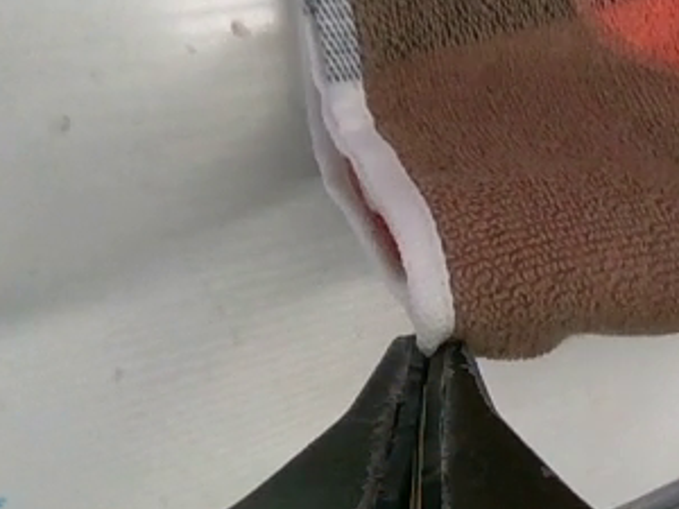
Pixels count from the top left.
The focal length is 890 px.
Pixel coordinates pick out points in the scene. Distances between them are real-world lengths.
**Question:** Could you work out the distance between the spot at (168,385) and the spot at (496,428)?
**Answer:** approx. 112 mm

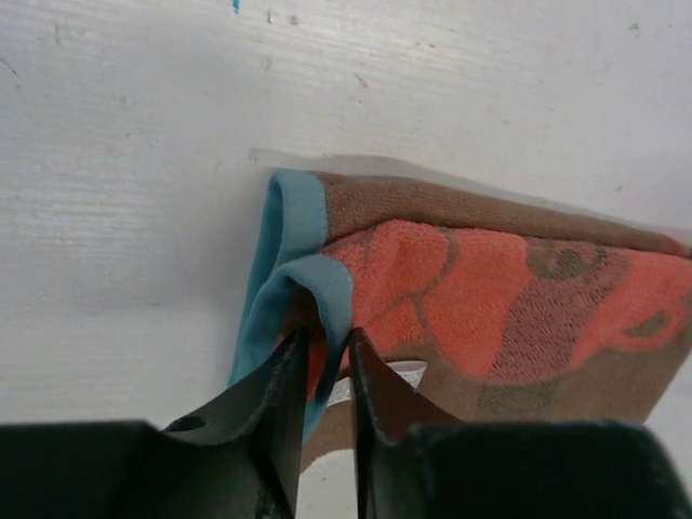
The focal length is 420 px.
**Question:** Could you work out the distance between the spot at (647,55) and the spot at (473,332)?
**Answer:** approx. 140 mm

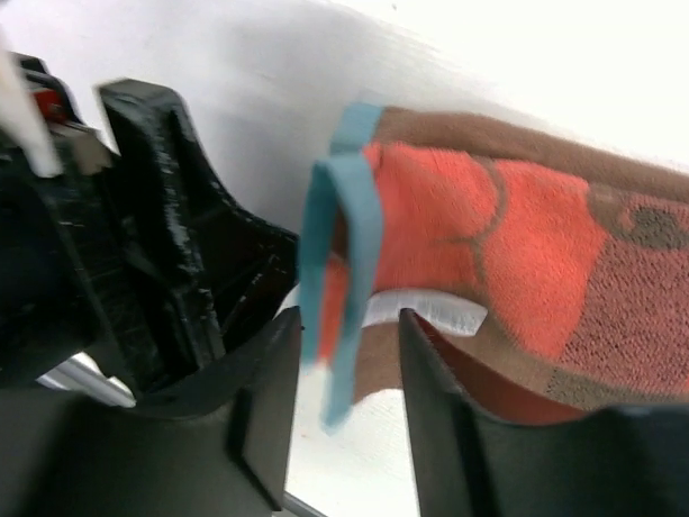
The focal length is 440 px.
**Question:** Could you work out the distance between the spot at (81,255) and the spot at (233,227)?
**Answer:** approx. 53 mm

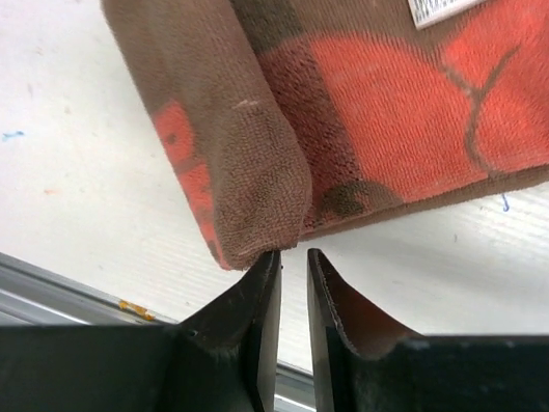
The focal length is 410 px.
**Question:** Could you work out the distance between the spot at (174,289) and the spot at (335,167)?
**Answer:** approx. 127 mm

